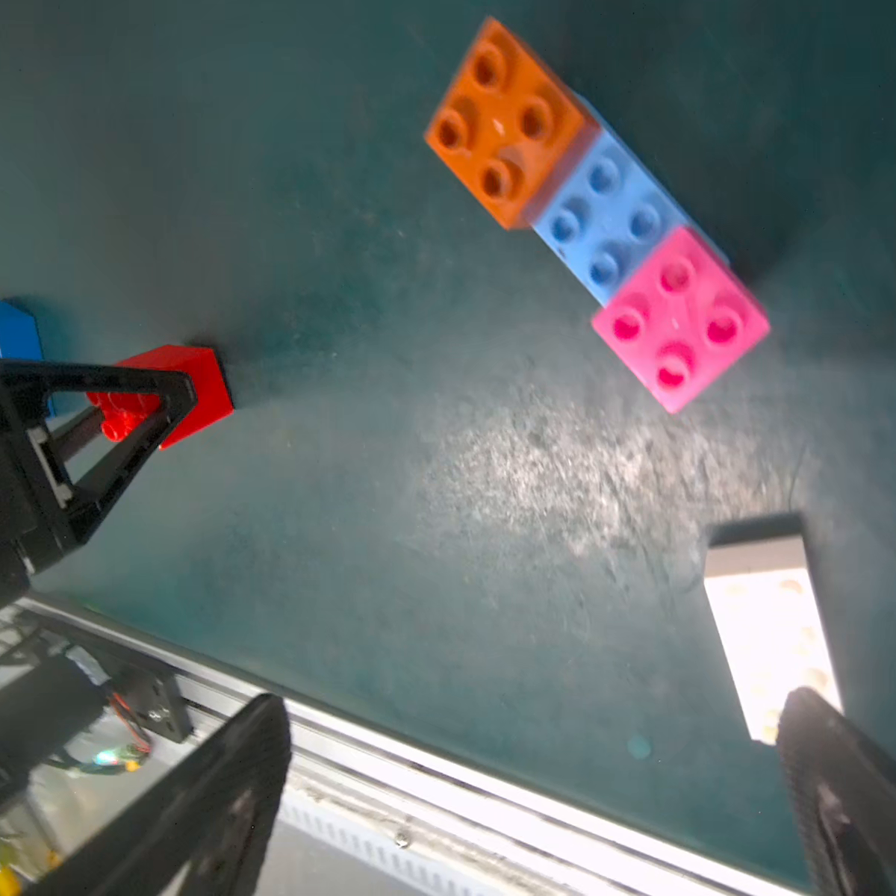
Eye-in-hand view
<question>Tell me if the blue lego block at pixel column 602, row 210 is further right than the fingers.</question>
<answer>yep</answer>
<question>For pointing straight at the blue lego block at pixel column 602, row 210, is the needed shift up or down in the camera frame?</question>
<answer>up</answer>
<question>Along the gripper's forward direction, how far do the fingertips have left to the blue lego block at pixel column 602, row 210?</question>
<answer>9.3 centimeters</answer>
